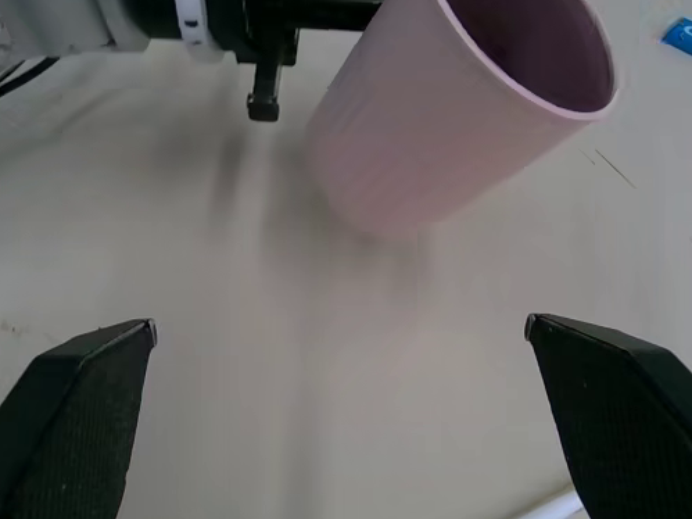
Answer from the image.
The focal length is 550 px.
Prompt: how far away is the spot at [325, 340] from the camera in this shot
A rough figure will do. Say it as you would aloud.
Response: twenty-six centimetres

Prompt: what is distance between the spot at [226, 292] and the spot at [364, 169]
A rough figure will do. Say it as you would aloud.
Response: ten centimetres

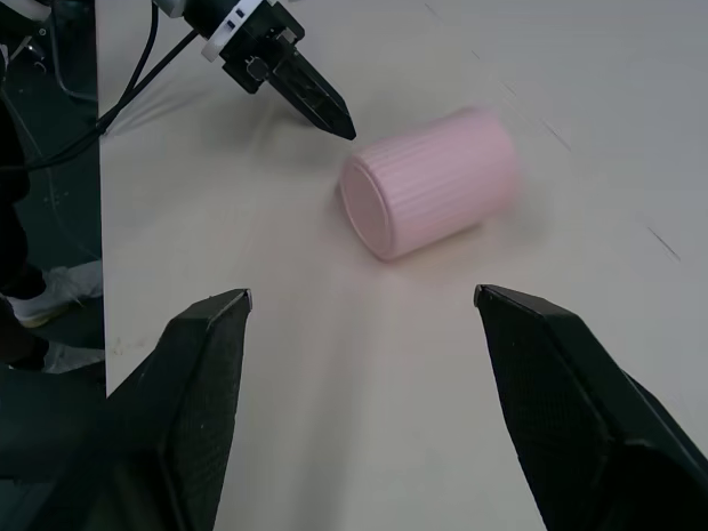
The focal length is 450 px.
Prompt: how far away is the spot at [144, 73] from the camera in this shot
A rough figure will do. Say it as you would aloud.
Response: forty centimetres

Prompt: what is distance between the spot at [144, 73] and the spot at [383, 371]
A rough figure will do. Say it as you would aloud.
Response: thirty-four centimetres

